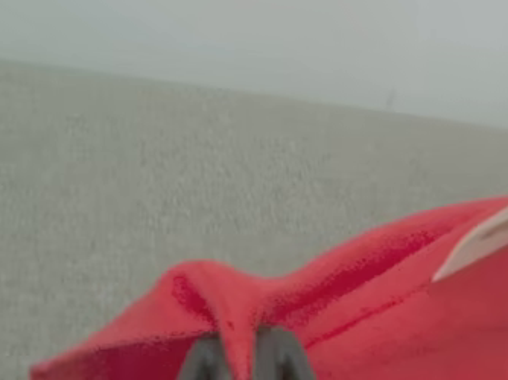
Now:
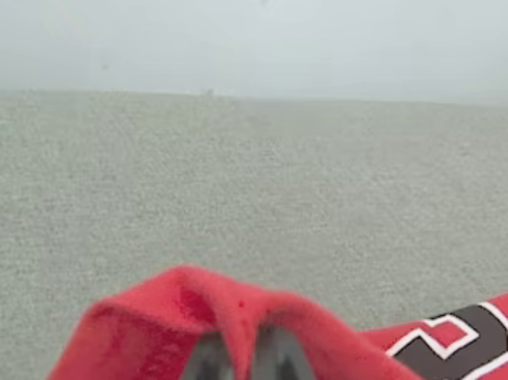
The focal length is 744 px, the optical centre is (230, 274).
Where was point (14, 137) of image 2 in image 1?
[339, 133]
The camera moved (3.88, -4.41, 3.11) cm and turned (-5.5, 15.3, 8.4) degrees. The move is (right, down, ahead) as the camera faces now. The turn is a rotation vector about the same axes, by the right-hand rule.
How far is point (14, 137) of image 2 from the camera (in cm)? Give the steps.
In image 1: (339, 133)
Lens distortion: small
Corrected for the turn = (339, 133) rotated by (5.5, -15.3, -8.4) degrees = (112, 57)
Parallax in x = 112 − 14 = 98 px
Pixels from centre = 112 − 230 = -118 px
Depth = (focal length × move right − pixels from centre × move ahead) ÷ parallax = (744 × 3.88 − (-118) × 3.11) ÷ 98 = (2886.72 − (-366.98)) ÷ 98 = 3253.7 ÷ 98 = 33.2 cm
